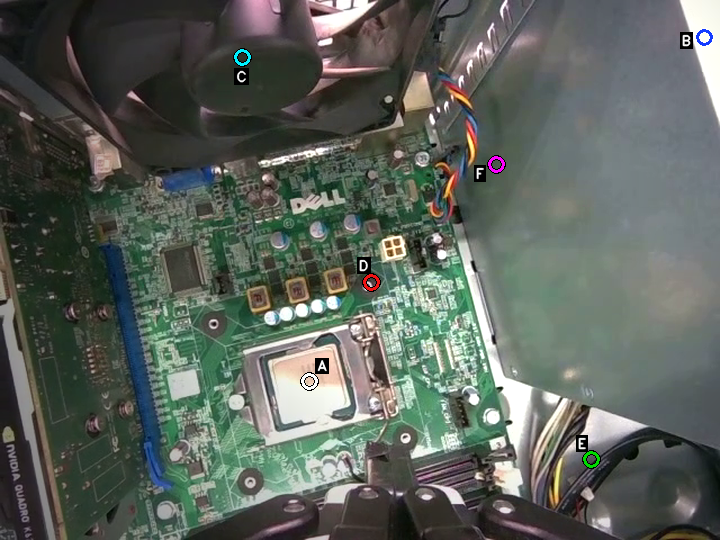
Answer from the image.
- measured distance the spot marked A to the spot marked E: 15.4cm.
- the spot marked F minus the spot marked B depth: 9.4cm.
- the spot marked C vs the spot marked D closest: The spot marked C.
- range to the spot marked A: 20.6cm.
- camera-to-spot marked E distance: 23.1cm.
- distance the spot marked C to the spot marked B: 10.0cm.
